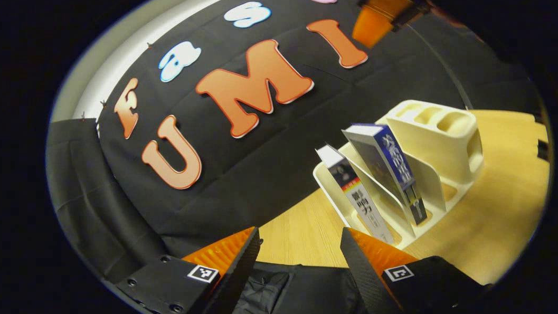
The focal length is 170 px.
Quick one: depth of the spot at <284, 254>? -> 38.4cm
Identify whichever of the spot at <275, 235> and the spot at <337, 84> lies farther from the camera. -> the spot at <275, 235>
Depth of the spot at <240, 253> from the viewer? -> 9.3cm
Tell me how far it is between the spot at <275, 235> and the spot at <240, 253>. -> 46.7cm
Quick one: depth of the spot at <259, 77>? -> 42.3cm
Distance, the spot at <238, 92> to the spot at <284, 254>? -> 51.7cm
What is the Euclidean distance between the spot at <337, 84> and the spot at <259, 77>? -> 22.6cm
